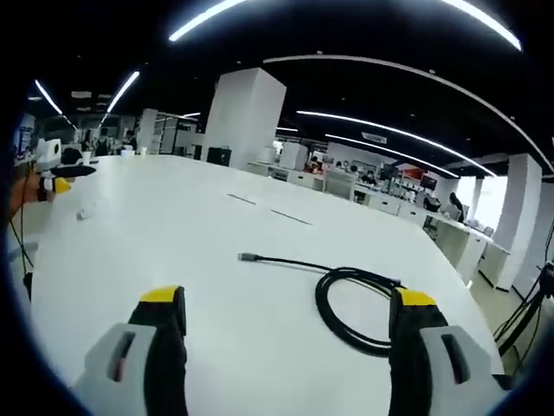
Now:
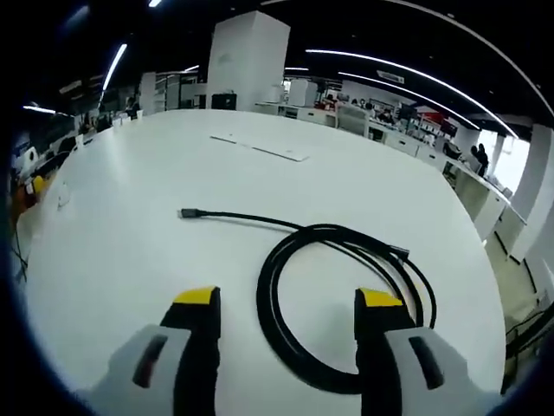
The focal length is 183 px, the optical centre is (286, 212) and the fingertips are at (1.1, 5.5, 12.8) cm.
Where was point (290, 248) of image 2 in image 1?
[328, 281]
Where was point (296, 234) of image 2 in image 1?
[329, 273]
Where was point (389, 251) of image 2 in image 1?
[390, 283]
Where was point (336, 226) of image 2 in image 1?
[354, 269]
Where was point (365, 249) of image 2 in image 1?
[377, 283]
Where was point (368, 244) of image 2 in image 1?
[378, 280]
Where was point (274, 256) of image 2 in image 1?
[322, 285]
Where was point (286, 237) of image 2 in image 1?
[324, 275]
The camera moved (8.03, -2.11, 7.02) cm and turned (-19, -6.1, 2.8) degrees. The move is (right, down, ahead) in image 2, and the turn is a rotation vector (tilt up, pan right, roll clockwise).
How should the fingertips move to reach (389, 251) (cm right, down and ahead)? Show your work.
Match in image 1: (390, 283)
Lens distortion: too large to triangulate
Depth ≈ 16.8 cm
Right of the camera ≈ 10.9 cm
Down from the camera ≈ 4.1 cm
From the fingertips = (right, down, depth) - fingertips = (10.9, 4.1, 16.8) - (1.1, 5.5, 12.8) = (9.8, -1.4, 4.0) cm
If I closed now, would that point be between the fingertips? no
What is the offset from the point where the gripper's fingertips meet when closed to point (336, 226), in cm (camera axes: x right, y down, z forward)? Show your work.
Match in image 1: (354, 269)
Lens distortion: too large to triangulate
Depth ≈ 19.1 cm
Right of the camera ≈ 5.4 cm
Down from the camera ≈ 1.5 cm
From the fingertips = (right, down, depth) - fingertips = (5.4, 1.5, 19.1) - (1.1, 5.5, 12.8) = (4.3, -4.0, 6.3) cm
If I closed now, would that point be between the fingertips? no
